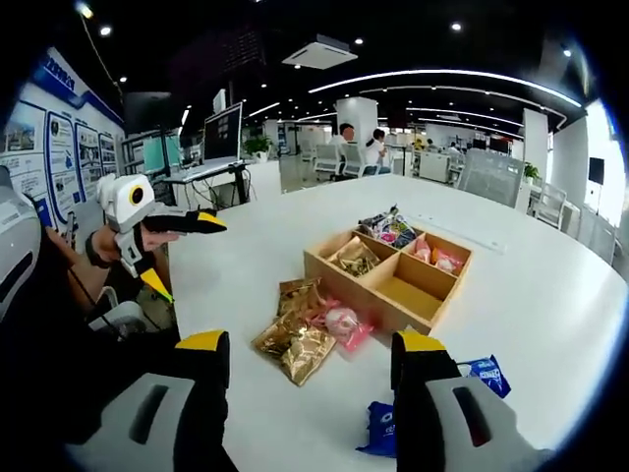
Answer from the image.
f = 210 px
<question>Could you estimate how far the wooden four-part box at (390,283) is from the camera? Reply in plain English.</question>
<answer>Seen from the camera, the wooden four-part box at (390,283) lies at a depth of 28.3cm.</answer>
<question>Depth comparison between the pink packet at (341,321) and the spot at pixel (328,147): which is farther? Reply in plain English.</question>
<answer>Between the pink packet at (341,321) and the spot at pixel (328,147), the greater distance from the camera belongs to the spot at pixel (328,147).</answer>
<question>In this picture, how far from the camera is the spot at pixel (252,114)? Reply in plain English.</question>
<answer>The spot at pixel (252,114) appears at a camera distance of 512.3cm.</answer>
<question>Farther one, the spot at pixel (253,175) or the spot at pixel (350,162)? Reply in plain English.</question>
<answer>Given the spot at pixel (253,175) and the spot at pixel (350,162), the farther one from the lens is the spot at pixel (350,162).</answer>
